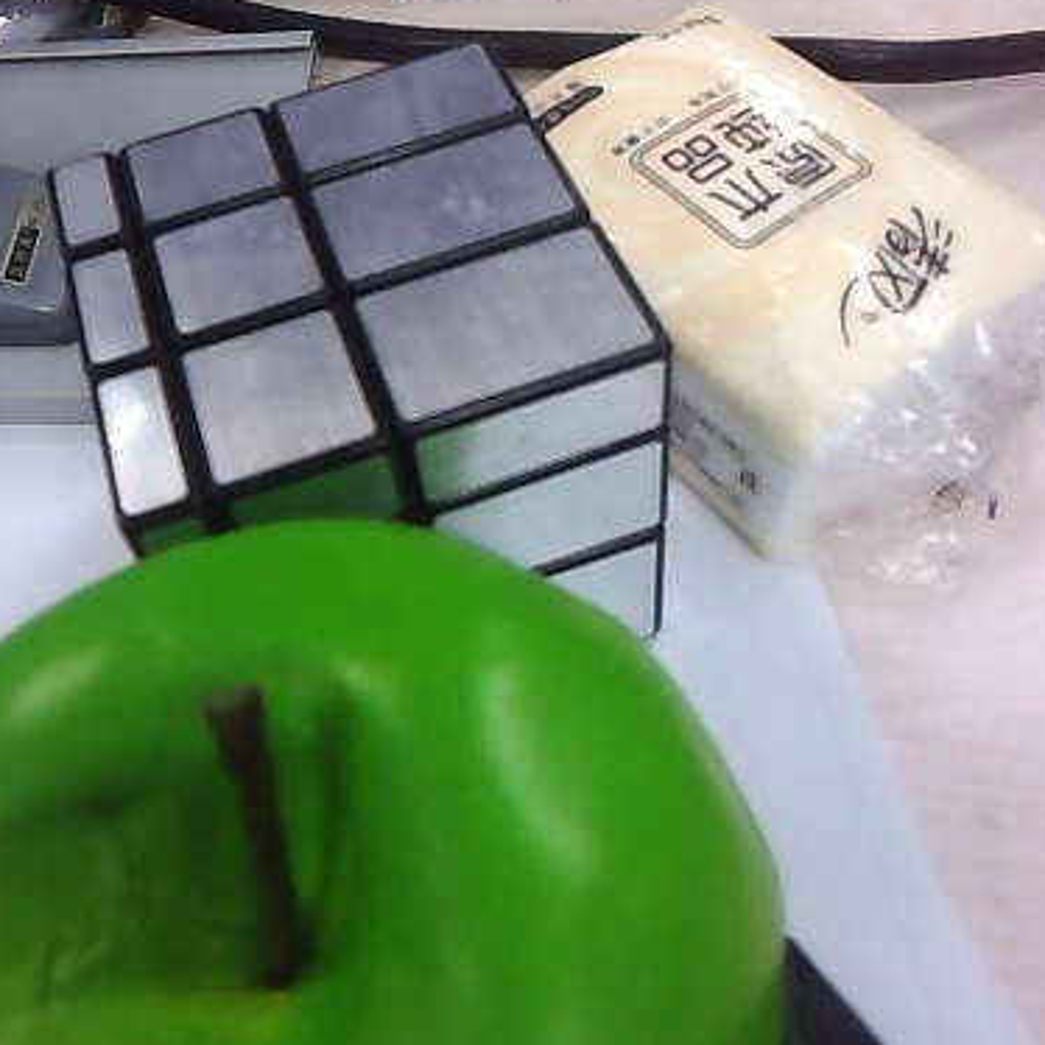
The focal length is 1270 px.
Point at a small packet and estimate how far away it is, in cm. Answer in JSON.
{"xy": [873, 311], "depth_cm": 15.9}
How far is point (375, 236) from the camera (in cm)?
13.9
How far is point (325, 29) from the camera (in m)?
0.24
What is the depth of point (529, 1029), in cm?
7.3
